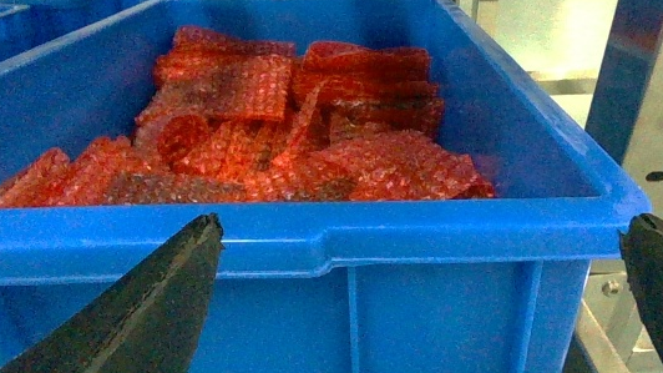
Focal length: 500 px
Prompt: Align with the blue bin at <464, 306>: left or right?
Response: right

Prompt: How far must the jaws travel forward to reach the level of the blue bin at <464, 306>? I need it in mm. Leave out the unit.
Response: 53

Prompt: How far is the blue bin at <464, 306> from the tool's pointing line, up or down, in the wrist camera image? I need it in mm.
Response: down: 88

